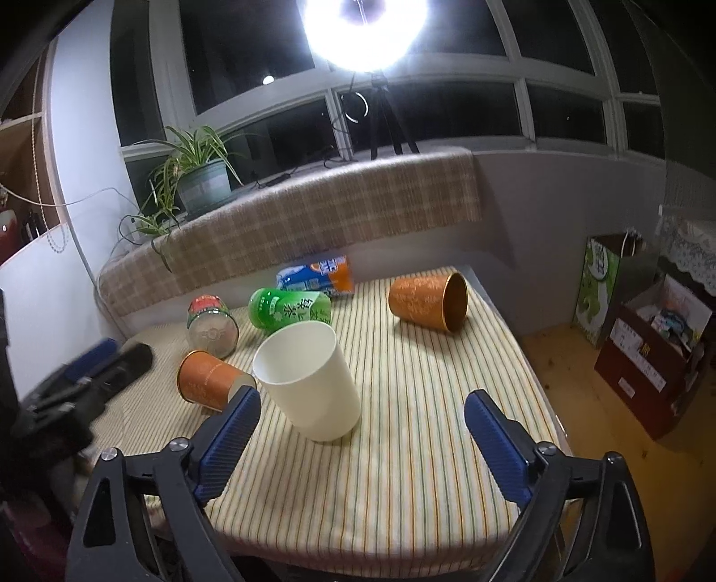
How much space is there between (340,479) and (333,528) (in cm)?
4.8

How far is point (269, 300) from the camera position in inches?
15.21

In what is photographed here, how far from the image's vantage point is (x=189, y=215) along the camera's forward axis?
1.704 ft

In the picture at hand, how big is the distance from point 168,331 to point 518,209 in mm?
795

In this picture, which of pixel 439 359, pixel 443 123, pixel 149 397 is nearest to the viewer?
pixel 439 359

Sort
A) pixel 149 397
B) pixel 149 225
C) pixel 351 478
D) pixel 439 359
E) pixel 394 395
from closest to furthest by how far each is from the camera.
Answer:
1. pixel 351 478
2. pixel 394 395
3. pixel 439 359
4. pixel 149 397
5. pixel 149 225

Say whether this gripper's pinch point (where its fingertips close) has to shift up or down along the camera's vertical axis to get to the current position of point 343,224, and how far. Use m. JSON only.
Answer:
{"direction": "up", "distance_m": 0.184}

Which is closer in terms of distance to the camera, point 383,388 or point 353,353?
point 383,388

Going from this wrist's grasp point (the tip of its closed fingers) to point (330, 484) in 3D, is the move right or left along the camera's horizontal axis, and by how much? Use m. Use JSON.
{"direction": "left", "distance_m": 0.028}

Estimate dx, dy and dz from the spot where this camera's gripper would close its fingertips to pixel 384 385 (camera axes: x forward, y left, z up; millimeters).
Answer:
(162, -24, -45)

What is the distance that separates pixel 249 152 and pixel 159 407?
1.162 metres

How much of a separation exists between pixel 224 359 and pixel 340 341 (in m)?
0.190

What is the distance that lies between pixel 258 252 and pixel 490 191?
0.442 meters

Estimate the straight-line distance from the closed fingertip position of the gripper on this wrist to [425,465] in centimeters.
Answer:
13.2

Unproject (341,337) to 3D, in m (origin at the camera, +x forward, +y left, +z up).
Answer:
(0.378, 0.026, -0.038)

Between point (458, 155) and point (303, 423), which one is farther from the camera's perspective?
point (458, 155)

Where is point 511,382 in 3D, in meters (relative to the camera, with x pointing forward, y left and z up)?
(0.246, -0.154, -0.074)

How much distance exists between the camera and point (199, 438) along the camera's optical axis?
0.071 metres

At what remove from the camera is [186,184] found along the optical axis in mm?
503

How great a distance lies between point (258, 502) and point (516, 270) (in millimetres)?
593

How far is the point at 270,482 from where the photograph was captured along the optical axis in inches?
8.38

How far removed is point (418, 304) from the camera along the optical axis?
32.3cm

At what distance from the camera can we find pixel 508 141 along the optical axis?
988 mm

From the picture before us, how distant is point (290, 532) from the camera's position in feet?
0.553

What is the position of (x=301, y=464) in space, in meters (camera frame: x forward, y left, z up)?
(0.227, 0.056, -0.146)

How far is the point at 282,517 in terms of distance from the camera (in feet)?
0.595

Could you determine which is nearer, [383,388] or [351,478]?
[351,478]
